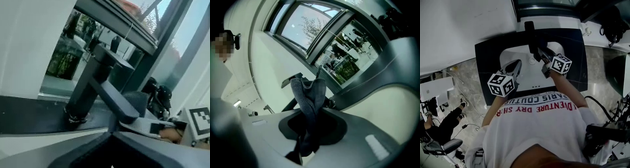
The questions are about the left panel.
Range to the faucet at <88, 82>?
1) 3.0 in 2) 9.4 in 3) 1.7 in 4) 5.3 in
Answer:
2
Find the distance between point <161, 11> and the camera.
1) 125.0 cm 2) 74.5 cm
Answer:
2
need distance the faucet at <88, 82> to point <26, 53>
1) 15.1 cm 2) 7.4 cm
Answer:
1
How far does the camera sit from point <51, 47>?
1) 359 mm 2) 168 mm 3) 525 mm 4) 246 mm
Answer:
4
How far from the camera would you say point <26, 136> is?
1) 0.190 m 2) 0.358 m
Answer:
1
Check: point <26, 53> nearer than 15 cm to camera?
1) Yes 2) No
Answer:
2
